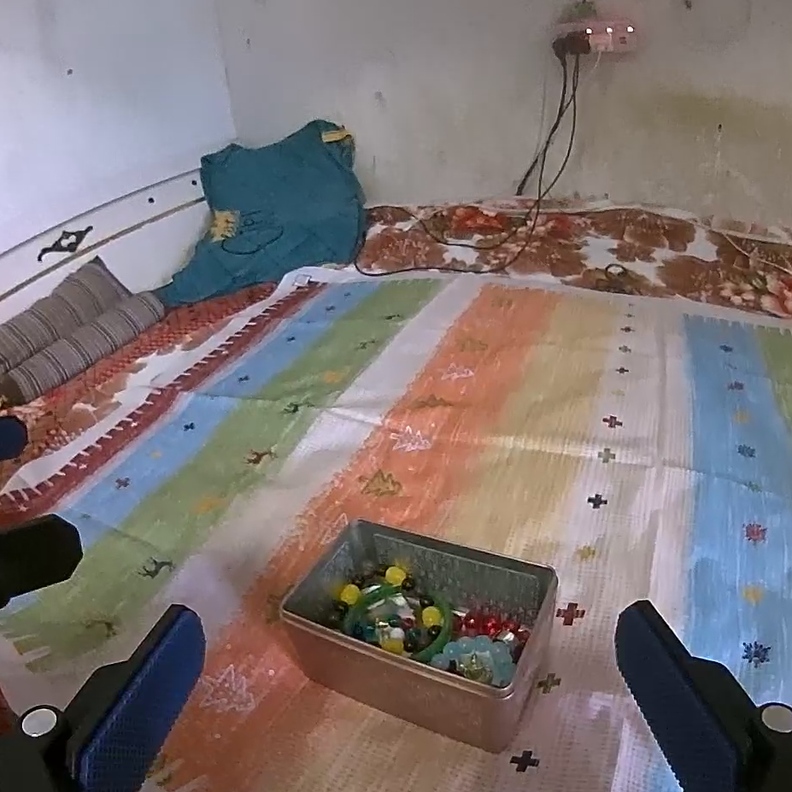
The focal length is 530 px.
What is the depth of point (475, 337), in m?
0.671
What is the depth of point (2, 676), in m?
0.258
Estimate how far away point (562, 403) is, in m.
0.535
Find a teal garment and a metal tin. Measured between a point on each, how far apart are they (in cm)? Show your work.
Teal garment: at (284, 202), depth ≈ 104.9 cm
Metal tin: at (469, 711), depth ≈ 25.2 cm
Offset in the image plane ≈ 80.1 cm
Depth offset = 104.9 - 25.2 = 79.7 cm
Distance = sqrt(offset in the image plane^2 + depth offset^2) = sqrt(80.1^2 + 79.7^2) = 113.0 cm
